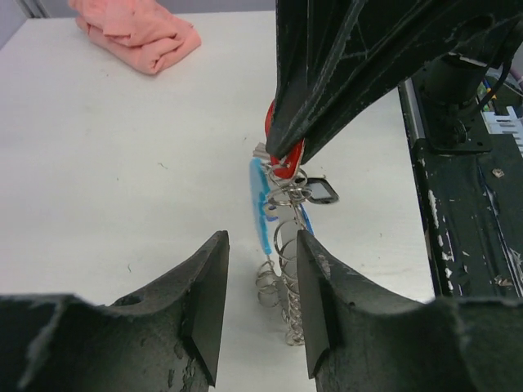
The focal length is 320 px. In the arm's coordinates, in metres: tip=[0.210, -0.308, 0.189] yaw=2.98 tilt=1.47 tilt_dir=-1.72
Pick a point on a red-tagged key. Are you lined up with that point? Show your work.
Red-tagged key: at (289, 163)
Spot straight below the gripper: (287, 320)
Gap right in the image ~ 0.016 m
Gap up in the image ~ 0.018 m
Image right, in the arm's axes = (cos(yaw), sin(yaw)) = (cos(2.98), sin(2.98)) = (-0.987, 0.161)
Image up, in the arm's axes = (-sin(yaw), cos(yaw)) = (-0.161, -0.987)
Move = gap right * image right + gap up * image up = 0.016 * (-0.987, 0.161) + 0.018 * (-0.161, -0.987) = (-0.019, -0.015) m
New position = tip + move = (0.210, -0.308) + (-0.019, -0.015) = (0.191, -0.323) m
Length of the move = sqrt((-0.019)**2 + (-0.015)**2) = 0.024 m
Lined up (within 0.02 m)? 0.024 >= 0.02, so no
